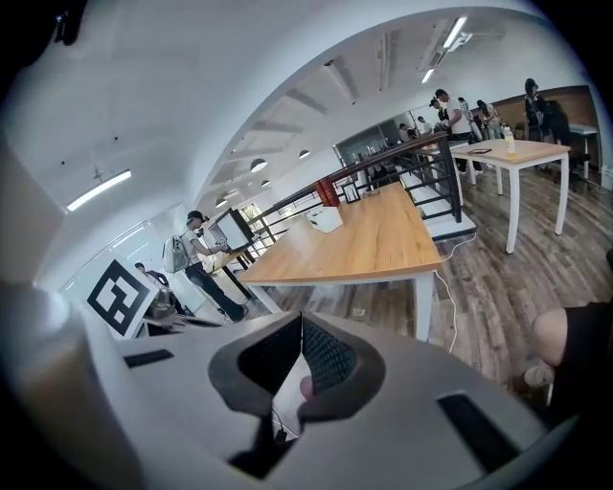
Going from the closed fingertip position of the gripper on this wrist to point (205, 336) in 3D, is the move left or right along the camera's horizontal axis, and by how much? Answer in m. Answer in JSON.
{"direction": "left", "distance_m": 0.047}

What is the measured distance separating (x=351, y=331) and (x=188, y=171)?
12.816ft

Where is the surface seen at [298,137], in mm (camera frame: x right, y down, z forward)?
(-302, -4444, 5308)

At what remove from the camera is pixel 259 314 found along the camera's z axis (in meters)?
1.725

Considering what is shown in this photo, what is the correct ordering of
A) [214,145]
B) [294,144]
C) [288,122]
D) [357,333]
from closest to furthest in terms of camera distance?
[357,333], [214,145], [288,122], [294,144]

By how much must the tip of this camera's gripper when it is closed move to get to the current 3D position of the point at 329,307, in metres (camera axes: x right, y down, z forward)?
(0.233, 0.550, 1.163)

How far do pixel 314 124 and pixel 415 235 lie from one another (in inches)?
257.76

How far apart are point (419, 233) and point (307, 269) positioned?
1.388 ft

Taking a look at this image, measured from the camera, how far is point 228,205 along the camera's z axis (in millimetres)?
5572

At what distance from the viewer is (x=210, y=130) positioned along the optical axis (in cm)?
167.6

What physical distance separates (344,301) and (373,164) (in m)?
1.341

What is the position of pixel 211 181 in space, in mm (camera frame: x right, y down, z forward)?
(-1973, -1289, 2590)

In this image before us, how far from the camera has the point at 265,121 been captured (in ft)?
11.801

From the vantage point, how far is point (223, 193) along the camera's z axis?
17.601 ft

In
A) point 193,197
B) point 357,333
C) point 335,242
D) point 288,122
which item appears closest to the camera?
point 357,333

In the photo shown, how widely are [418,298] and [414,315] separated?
0.641 meters

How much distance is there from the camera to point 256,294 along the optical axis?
908mm

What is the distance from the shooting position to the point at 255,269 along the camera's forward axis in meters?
0.876

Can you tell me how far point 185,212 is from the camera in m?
3.169

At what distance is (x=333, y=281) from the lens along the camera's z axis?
0.481m

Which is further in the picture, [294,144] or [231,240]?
[294,144]

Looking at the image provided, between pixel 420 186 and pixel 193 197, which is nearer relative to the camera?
pixel 420 186

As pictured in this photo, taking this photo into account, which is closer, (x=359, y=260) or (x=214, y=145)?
(x=359, y=260)

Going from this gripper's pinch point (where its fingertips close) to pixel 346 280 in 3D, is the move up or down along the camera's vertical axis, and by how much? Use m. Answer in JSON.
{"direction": "down", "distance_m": 0.071}

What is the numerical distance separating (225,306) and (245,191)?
18.055 ft

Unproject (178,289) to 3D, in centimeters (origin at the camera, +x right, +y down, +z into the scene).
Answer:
(-306.3, 112.9, 275.1)

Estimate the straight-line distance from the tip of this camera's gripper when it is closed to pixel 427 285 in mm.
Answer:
462
